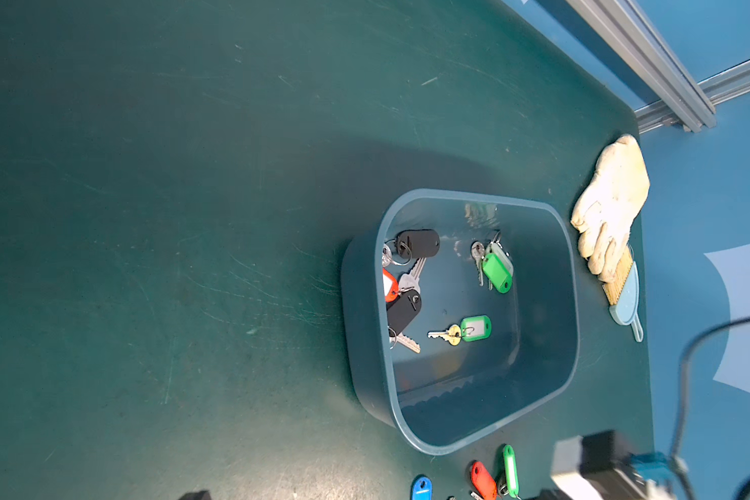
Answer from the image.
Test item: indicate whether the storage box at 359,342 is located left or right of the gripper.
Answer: left
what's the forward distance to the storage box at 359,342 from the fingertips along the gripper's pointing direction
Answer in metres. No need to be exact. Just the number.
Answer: 0.13
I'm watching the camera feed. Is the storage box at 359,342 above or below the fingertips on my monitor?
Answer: above
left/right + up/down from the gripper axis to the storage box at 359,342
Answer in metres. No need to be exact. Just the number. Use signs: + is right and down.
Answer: (-0.01, 0.04)
